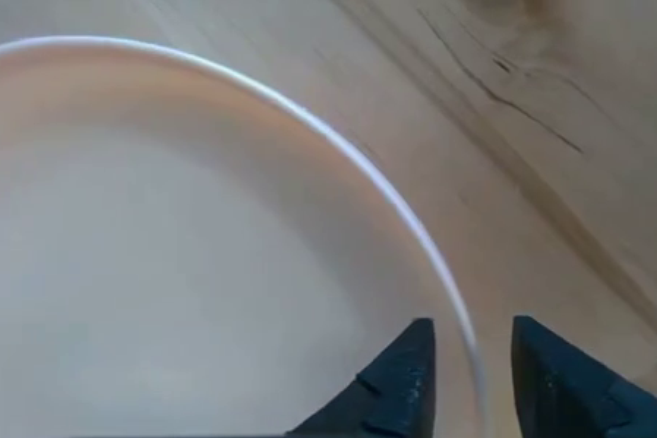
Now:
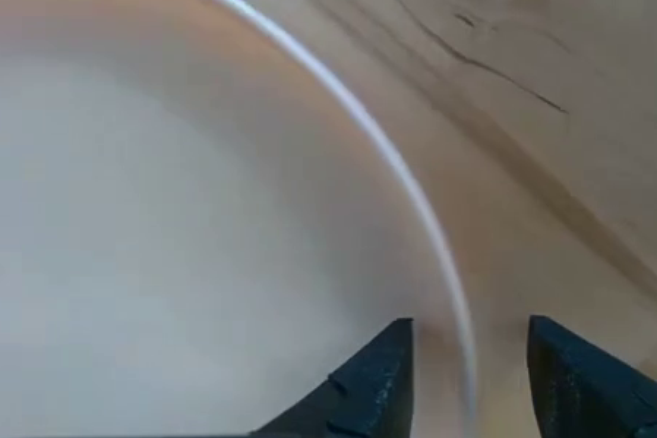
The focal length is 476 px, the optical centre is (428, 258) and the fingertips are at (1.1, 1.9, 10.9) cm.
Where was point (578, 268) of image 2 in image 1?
[583, 290]
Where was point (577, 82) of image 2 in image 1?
[596, 128]
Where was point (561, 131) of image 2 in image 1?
[578, 168]
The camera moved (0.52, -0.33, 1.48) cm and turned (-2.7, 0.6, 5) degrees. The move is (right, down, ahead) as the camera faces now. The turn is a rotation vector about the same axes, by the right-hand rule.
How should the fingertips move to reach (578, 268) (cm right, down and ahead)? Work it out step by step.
In image 1: (583, 290)
Lens distortion: small
Corrected for the turn = (583, 290) rotated by (2.7, -0.6, -5) degrees = (579, 254)
Shift in y = 254 - 268 = -14 px
Pixels from centre = 254 - 258 = -4 px
Depth = (focal length · move down - pixels from centre · move ahead) / shift = (476 · (-0.33) - (-4) · 1.48) / (-14) = (-157.08 - (-5.92)) / (-14) = -151.16 / (-14) = 10.8 cm
Right of the camera = (x - centre x) · depth / focal length = (578 - 428) · 10.8 / 476 = 3.4 cm
Down from the camera = (y - centre y) · depth / focal length = (268 - 258) · 10.8 / 476 = 0.2 cm
Offset = (right, down, depth) - fingertips = (3.4, 0.2, 10.8) - (1.1, 1.9, 10.9) = (2.3, -1.7, -0.1) cm
Between the fingers? maybe
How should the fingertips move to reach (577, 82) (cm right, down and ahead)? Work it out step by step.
In image 1: (596, 128)
Lens distortion: small
Corrected for the turn = (596, 128) rotated by (2.7, -0.6, -5) degrees = (580, 90)
Shift in y = 90 - 82 = 8 px, too small to triangulate
Depth ≈ 10.0 cm
Right of the camera = (x - centre x) · depth / focal length = (577 - 428) · 10.0 / 476 = 3.1 cm
Down from the camera = (y - centre y) · depth / focal length = (82 - 258) · 10.0 / 476 = -3.7 cm
Offset = (right, down, depth) - fingertips = (3.1, -3.7, 10.0) - (1.1, 1.9, 10.9) = (2.0, -5.6, -0.9) cm
Between the fingers? no
